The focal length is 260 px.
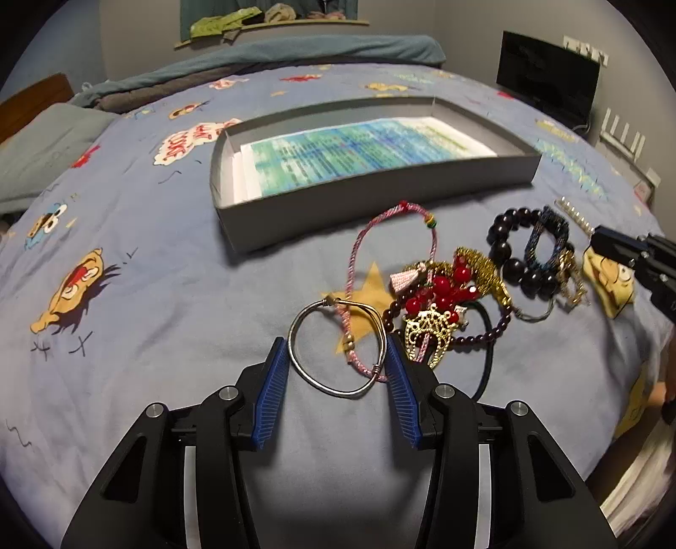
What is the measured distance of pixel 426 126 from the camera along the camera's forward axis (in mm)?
284

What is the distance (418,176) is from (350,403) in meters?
0.140

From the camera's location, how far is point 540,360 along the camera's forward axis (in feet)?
0.368

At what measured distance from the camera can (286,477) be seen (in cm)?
8.5

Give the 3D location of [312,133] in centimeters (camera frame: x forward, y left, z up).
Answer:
(27.8, 3.1, 17.6)

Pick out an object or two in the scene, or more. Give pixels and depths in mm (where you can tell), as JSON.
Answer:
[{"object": "silver bangle", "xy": [303, 372]}, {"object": "open grey box", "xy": [338, 207], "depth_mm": 154}, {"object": "dark screen", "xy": [545, 76]}, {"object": "large black bead bracelet", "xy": [502, 253]}, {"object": "pink cord bracelet", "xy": [356, 241]}]

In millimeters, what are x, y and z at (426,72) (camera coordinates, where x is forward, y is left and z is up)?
(740, -347, 818)

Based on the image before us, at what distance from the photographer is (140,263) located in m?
0.159

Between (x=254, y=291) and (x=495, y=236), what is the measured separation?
0.509 feet

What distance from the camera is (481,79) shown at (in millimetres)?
1260

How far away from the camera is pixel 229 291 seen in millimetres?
139

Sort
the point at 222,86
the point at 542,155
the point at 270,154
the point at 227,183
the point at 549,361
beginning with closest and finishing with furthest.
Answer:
the point at 549,361 < the point at 227,183 < the point at 270,154 < the point at 542,155 < the point at 222,86

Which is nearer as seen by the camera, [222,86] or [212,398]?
[212,398]

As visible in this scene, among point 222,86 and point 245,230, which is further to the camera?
point 222,86

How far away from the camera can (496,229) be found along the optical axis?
14.8 cm

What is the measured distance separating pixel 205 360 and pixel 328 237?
0.100 metres

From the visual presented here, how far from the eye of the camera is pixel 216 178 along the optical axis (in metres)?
0.173

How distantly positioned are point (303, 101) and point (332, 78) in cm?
29.3
